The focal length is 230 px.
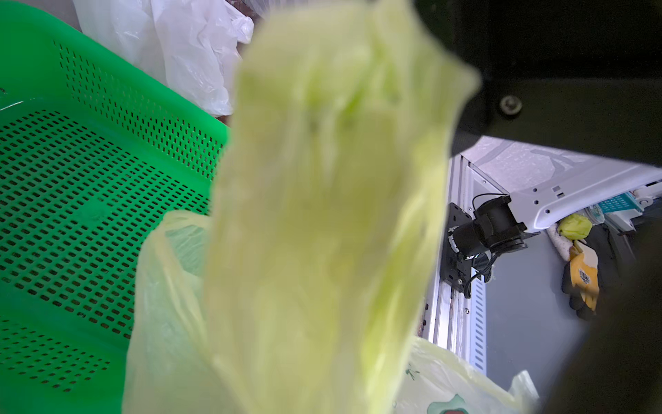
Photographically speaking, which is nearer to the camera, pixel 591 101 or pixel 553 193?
pixel 591 101

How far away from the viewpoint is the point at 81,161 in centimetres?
28.9

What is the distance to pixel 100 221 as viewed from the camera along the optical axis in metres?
0.271

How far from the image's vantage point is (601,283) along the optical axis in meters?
0.675

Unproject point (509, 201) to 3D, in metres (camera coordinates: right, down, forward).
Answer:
(0.309, -0.006, 0.398)

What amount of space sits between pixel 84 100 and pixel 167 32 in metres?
0.153

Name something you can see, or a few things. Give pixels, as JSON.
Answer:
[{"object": "yellow-green bag", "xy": [323, 214]}]

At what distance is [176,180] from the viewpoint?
1.077 ft

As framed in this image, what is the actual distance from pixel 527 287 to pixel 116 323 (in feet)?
2.541

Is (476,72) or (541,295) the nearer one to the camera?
(476,72)

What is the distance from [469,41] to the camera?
0.064 meters

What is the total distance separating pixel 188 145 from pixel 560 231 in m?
0.991

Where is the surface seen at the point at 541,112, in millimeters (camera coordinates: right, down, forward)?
(60, -24, 65)

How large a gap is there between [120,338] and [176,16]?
33.2cm

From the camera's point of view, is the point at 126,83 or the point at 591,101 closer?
the point at 591,101

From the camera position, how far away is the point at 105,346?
0.743ft

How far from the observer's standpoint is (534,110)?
0.066 meters

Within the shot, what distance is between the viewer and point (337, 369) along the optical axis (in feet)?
0.227
